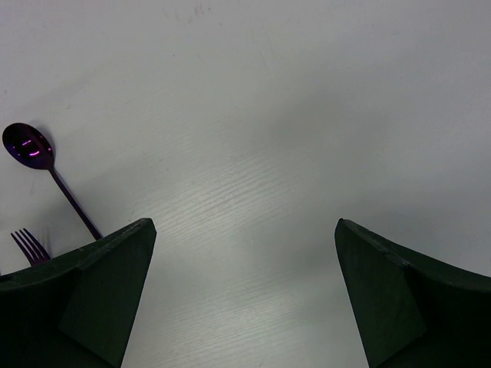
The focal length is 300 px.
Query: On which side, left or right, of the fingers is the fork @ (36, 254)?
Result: left
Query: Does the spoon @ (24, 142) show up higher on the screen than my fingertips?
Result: yes
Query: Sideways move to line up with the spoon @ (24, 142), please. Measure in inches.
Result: left: 8.7 in
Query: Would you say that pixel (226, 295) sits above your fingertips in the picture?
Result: no
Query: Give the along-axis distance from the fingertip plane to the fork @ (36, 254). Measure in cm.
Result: approx. 6.4 cm
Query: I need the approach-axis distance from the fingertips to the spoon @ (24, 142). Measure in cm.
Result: approx. 14.5 cm
